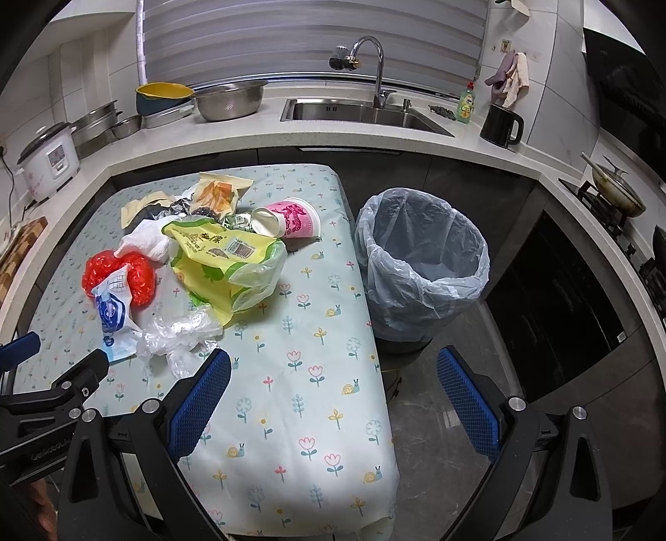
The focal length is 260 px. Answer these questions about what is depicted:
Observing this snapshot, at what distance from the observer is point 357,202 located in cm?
77.8

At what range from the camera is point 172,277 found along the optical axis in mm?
334

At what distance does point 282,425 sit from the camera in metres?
0.22

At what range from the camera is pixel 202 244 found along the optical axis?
268 mm

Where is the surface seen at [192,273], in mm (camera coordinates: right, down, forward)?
(-188, -9, 305)

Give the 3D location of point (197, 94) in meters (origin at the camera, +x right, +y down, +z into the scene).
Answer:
(-0.451, -0.609, 0.593)

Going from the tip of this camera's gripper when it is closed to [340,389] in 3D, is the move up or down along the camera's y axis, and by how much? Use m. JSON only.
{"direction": "down", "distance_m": 0.078}

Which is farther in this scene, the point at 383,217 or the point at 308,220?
the point at 383,217

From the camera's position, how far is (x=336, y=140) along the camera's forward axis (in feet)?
1.98

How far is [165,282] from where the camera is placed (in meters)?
0.33

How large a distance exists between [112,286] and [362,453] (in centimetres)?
35.3

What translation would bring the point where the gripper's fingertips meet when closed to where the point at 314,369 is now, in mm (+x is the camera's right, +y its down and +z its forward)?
(-22, 60, 136)

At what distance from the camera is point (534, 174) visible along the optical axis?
694mm

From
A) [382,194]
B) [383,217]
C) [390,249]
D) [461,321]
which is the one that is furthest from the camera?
[461,321]

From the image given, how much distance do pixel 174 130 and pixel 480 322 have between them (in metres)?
1.59

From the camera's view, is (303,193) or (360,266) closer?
(360,266)

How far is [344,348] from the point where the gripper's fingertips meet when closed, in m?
0.16

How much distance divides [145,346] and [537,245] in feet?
3.89

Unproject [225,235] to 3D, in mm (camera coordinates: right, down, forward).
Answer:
(-137, -56, 301)

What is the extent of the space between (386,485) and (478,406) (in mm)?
196

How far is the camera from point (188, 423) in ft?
0.22

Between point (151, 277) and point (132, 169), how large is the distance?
1.702 ft

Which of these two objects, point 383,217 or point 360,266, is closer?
point 360,266

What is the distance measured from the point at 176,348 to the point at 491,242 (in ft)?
3.84

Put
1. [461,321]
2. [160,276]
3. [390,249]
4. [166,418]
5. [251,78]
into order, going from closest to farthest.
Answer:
[166,418]
[160,276]
[390,249]
[251,78]
[461,321]

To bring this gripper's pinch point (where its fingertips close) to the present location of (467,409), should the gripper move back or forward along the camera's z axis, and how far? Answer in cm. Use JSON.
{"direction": "back", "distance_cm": 5.2}

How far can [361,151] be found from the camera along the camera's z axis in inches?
25.27
